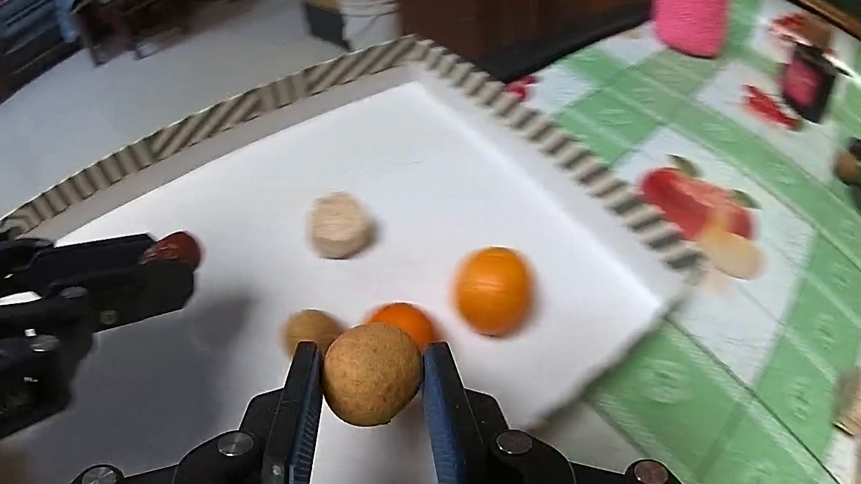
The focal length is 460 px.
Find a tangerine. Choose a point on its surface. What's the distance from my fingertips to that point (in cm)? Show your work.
Where the fingertips would meet: at (367, 367), depth ~ 12.9 cm
Tangerine: at (493, 285), depth ~ 16.1 cm
Ahead = object depth - fingertip depth = 16.1 - 12.9 = 3.2 cm
Right of the fingertips ~ 4.6 cm
Down from the fingertips ~ -2.1 cm
Distance = sqrt(ahead**2 + right**2 + down**2) = sqrt(3.2**2 + 4.6**2 + (-2.1)**2) = 6.0 cm
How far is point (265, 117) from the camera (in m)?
0.26
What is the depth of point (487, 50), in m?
1.40
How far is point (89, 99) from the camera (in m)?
2.41
